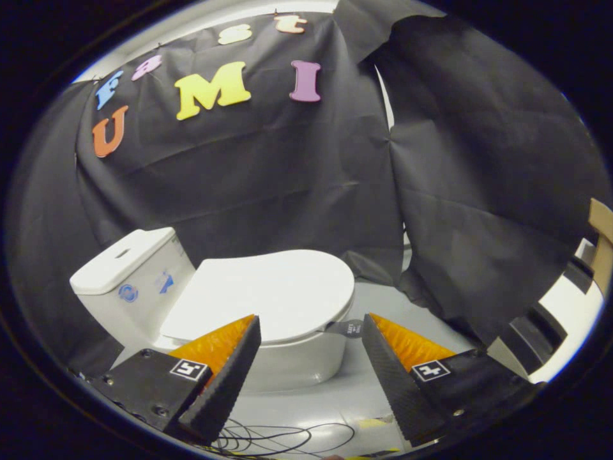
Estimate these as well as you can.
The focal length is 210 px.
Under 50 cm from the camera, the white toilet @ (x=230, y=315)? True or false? true
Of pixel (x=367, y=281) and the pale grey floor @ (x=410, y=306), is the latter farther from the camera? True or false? false
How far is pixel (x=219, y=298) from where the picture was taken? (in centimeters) 44.5 cm
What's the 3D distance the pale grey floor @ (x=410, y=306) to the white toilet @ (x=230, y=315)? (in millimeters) 798 mm
